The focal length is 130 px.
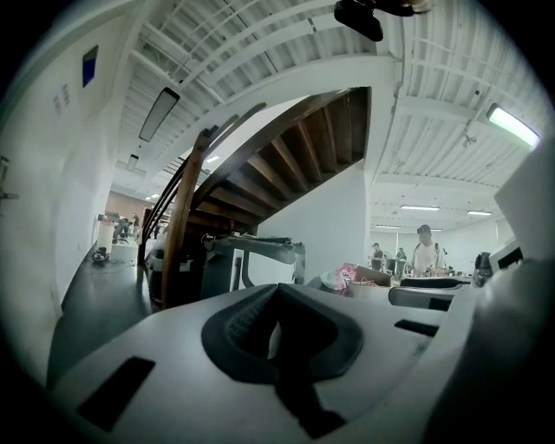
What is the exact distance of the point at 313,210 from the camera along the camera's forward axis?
6.880 feet

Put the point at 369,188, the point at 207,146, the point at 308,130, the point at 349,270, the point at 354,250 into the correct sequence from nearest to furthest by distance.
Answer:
the point at 349,270 → the point at 308,130 → the point at 207,146 → the point at 354,250 → the point at 369,188

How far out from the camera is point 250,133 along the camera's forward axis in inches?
50.23

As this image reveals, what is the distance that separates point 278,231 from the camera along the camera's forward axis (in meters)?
2.286

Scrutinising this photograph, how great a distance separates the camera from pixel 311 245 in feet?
6.624

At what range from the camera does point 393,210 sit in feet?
11.413

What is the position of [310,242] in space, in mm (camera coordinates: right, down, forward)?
(562, 364, 2041)

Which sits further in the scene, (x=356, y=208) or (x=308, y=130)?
(x=356, y=208)

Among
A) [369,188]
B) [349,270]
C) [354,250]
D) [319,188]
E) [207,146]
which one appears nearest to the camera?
[349,270]

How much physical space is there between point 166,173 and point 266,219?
148.62 inches

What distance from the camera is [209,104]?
1302mm

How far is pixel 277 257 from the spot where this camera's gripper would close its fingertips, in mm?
762

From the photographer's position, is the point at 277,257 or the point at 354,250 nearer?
the point at 277,257

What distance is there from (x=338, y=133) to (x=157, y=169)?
4356mm

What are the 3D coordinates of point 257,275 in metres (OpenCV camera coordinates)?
(-0.110, 0.363, 0.810)

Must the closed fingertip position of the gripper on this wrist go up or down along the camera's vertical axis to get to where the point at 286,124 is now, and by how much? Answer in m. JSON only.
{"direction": "up", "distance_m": 0.877}

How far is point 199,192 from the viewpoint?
4.503ft

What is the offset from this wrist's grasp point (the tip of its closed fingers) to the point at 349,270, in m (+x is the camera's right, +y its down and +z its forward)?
(0.506, 0.297, 0.696)

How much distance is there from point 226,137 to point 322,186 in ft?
5.243

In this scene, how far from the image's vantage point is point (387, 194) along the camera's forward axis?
2.887 meters

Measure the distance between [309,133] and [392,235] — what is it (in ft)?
20.921

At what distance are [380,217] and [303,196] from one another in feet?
13.264

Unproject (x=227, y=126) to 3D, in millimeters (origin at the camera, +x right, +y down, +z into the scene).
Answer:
(-555, -1102, 1300)

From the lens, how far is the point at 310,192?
7.073ft

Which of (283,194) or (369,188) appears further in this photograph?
(369,188)

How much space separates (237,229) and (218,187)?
0.996m

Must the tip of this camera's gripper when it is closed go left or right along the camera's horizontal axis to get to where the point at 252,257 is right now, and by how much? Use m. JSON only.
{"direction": "left", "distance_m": 0.154}
